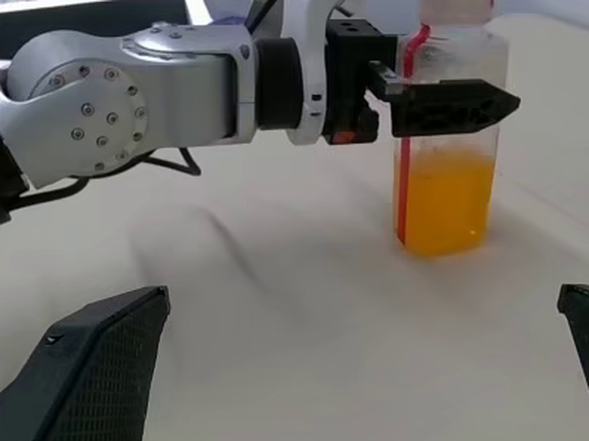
The surface at column 378, row 48 from the surface at column 83, row 85, distance (m)? Number only. 0.145
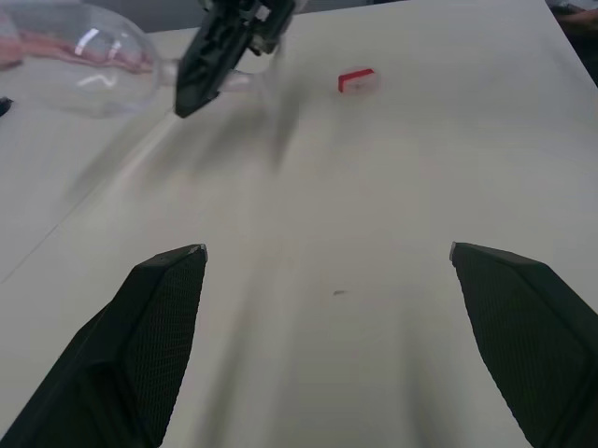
The surface at column 140, row 410 from the surface at column 145, row 175, distance (m)? Number only. 0.282
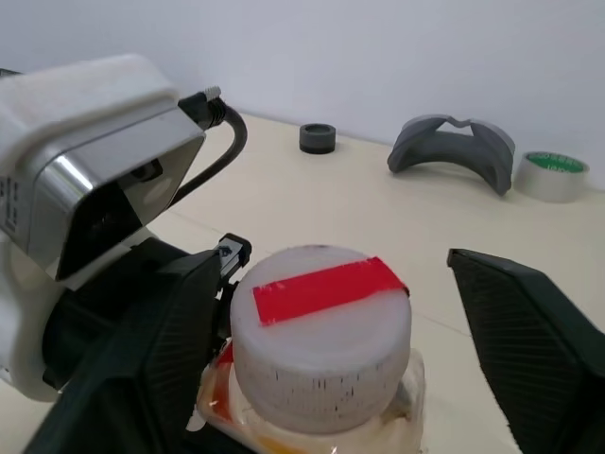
The surface at column 304, row 317 from the surface at column 500, row 318, distance (m)? Number only. 0.041
